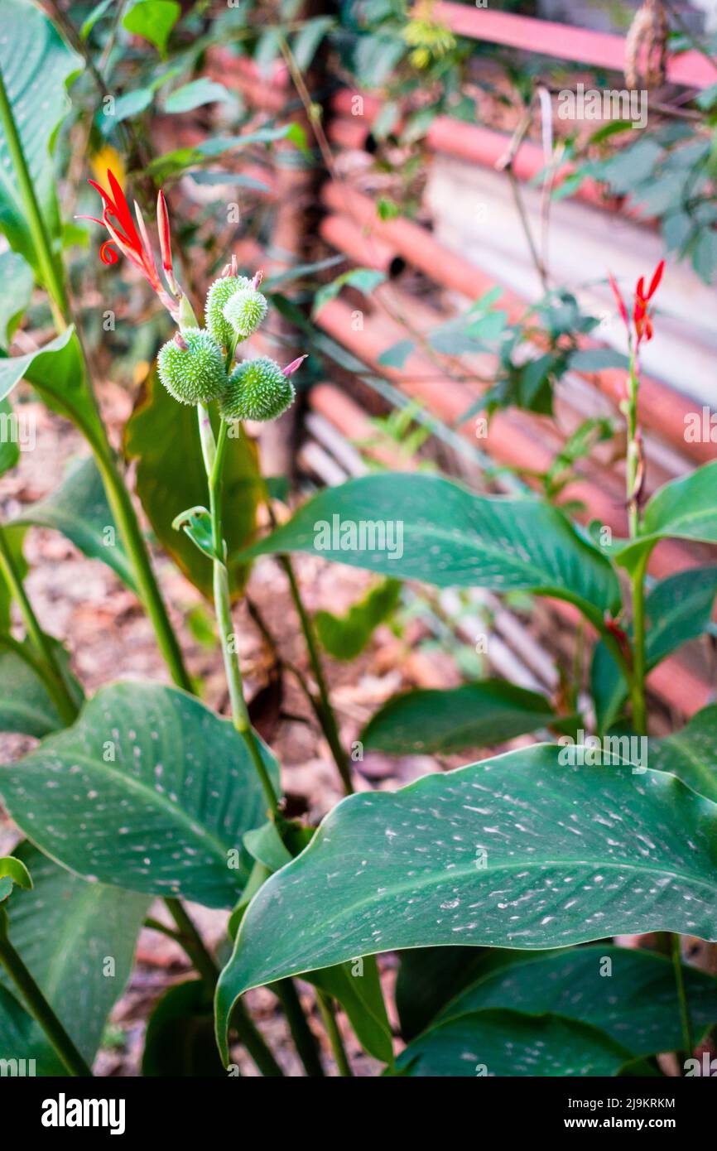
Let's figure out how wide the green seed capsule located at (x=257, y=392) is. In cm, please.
Something like 2.4 cm.

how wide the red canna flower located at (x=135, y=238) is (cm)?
2.9 cm

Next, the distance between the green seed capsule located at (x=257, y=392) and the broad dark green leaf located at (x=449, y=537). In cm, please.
Looks like 27.5 cm.

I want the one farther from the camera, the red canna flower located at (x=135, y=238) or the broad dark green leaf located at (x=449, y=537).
The more distant is the broad dark green leaf.

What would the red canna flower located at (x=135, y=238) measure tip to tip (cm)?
I make the red canna flower located at (x=135, y=238) about 5.6 cm.

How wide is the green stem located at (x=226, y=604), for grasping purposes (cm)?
I'd say 0.6 cm.

